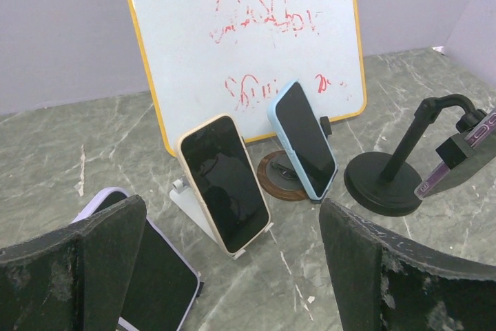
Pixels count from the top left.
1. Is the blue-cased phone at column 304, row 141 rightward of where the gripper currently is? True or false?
true
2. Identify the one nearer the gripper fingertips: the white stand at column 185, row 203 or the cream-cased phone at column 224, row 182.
the cream-cased phone
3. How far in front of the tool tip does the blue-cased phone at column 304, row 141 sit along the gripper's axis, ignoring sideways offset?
~180 mm
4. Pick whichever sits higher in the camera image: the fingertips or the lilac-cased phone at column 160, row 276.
the fingertips
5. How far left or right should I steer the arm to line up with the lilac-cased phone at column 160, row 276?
left: 69 mm
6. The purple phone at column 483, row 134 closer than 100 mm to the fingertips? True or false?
false
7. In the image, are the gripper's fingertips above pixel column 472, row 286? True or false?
true
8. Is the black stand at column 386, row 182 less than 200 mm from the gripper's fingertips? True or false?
false
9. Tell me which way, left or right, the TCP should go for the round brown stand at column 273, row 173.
right
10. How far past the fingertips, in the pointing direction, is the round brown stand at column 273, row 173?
~186 mm
